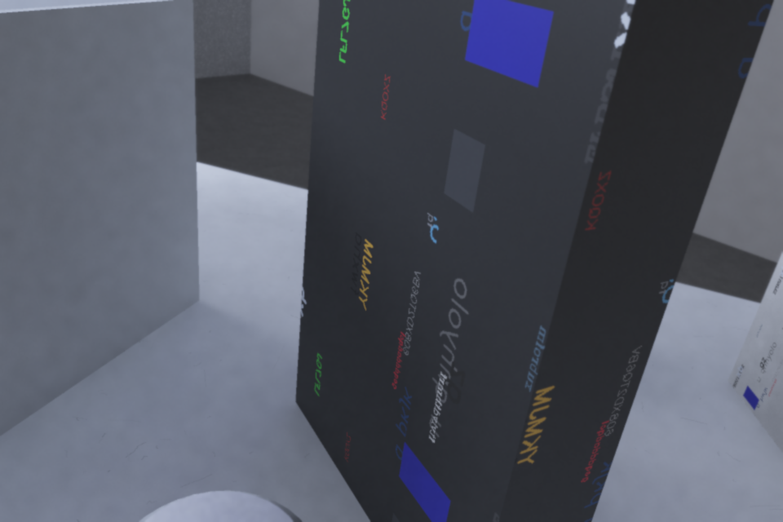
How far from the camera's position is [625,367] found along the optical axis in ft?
0.776

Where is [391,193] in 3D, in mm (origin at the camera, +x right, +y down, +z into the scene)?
(0, -28, 277)

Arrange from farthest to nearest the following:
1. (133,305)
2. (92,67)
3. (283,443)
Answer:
1. (133,305)
2. (283,443)
3. (92,67)

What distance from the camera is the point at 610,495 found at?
0.379 metres

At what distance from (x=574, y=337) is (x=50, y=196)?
286 mm

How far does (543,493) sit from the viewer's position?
0.815ft

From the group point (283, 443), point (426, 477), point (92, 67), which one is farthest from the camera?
point (283, 443)

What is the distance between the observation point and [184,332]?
47.4 cm

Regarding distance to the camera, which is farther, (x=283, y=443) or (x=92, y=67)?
(x=283, y=443)

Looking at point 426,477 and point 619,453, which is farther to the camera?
point 619,453

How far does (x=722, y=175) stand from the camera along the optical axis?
2.657 meters

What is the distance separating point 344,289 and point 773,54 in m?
2.647

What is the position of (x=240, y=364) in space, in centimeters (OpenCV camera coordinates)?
(-10.2, 7.0, 44.8)

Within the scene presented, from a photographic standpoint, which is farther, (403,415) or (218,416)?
(218,416)

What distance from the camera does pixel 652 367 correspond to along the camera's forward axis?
1.648ft

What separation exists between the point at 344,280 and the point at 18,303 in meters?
0.178

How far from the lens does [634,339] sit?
231 mm

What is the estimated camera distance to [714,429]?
44.4cm

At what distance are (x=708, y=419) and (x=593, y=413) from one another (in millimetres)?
262

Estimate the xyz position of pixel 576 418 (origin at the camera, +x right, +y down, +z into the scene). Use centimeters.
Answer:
(6.6, 5.6, 23.5)

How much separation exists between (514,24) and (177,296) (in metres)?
0.360

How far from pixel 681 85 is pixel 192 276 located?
39.3 cm

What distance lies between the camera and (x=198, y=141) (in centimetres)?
312.4
